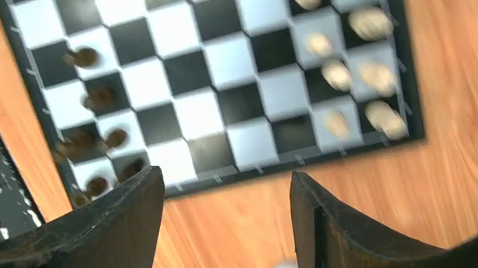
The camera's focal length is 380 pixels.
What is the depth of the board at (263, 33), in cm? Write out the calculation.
Actual size ≈ 28.1 cm
Endpoints: (22, 72), (404, 11)
Size in pixels = √((404 − 22)² + (72 − 11)²) = 387 px
Distance = focal length × actual size / size in pixels = 380 × 28.1 / 387 = 27.6 cm
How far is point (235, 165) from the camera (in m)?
0.289
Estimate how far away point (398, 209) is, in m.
0.305
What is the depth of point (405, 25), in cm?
25.7
